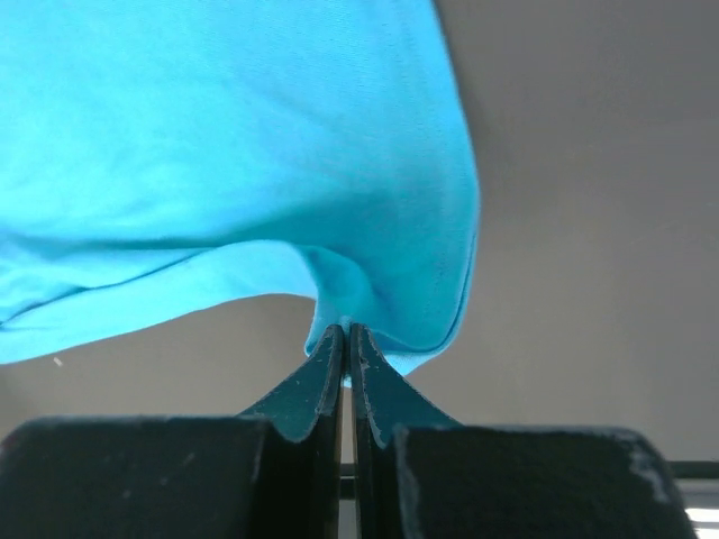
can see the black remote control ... No
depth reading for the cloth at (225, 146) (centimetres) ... 20
